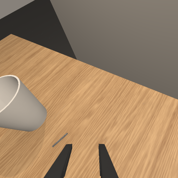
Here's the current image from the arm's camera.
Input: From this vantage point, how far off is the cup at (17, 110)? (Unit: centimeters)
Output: That's 19.0 centimeters.
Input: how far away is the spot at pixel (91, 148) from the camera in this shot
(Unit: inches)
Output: The spot at pixel (91, 148) sits about 7.9 inches away.
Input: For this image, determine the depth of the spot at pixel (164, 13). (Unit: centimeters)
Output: 37.2 centimeters, roughly.
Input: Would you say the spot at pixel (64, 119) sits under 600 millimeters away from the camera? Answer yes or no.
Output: Yes
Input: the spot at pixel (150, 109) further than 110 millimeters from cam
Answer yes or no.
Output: Yes
